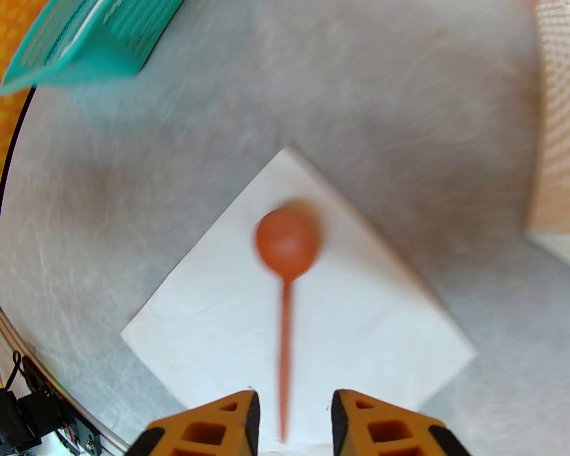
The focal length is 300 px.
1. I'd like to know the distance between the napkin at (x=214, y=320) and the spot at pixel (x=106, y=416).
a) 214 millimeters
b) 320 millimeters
a
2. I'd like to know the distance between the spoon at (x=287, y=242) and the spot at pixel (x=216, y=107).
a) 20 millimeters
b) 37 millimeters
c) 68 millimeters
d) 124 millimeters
d
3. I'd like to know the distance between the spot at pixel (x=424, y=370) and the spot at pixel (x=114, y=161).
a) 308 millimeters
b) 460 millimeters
a
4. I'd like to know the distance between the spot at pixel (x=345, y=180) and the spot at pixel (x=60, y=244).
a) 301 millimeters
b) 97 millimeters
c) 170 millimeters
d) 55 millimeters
a
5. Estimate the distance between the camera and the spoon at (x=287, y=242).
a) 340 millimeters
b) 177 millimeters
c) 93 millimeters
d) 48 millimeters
b
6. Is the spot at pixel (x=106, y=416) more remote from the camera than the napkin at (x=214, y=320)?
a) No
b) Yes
b
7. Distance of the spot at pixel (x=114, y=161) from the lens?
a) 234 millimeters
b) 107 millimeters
a
